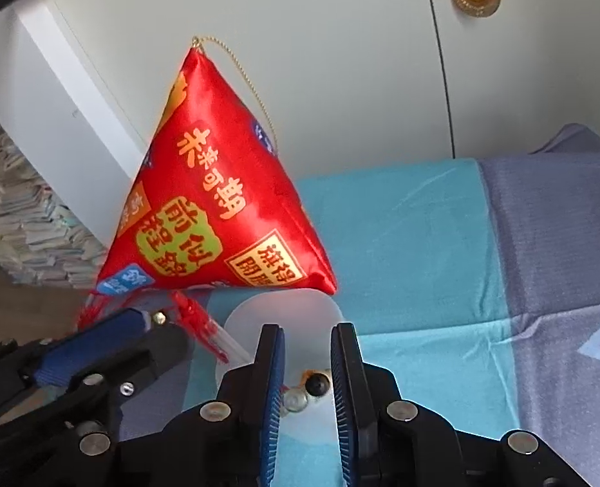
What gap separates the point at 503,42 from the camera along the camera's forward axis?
424 millimetres

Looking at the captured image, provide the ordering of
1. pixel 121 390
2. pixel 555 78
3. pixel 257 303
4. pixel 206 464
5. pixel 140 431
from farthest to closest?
pixel 555 78 → pixel 140 431 → pixel 257 303 → pixel 121 390 → pixel 206 464

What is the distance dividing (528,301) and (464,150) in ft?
1.28

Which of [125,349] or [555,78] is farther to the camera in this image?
[555,78]

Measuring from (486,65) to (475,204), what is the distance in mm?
268

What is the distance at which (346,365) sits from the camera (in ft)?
0.32

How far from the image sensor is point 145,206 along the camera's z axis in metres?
0.28

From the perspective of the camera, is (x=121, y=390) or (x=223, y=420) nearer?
(x=223, y=420)

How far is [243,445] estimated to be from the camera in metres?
0.07

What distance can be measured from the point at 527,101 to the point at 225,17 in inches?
17.54

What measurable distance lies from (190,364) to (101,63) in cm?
50.8

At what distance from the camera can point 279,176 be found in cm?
30.4

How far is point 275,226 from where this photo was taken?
286 millimetres

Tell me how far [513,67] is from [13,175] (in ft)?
3.73

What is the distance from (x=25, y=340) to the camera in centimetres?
121.4

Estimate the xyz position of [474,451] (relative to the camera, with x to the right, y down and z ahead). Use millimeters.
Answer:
(36, 44, 69)

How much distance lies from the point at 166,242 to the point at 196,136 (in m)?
0.08

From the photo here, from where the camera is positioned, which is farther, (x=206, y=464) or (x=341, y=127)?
(x=341, y=127)

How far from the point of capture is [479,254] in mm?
289

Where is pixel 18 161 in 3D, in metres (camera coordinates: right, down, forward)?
(-0.705, -0.199, 0.794)

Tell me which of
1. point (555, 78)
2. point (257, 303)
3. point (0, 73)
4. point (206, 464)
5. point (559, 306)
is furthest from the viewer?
point (0, 73)

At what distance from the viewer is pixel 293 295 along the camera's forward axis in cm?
21.0

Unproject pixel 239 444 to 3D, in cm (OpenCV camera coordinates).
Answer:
(-1.3, 4.1, 7.4)
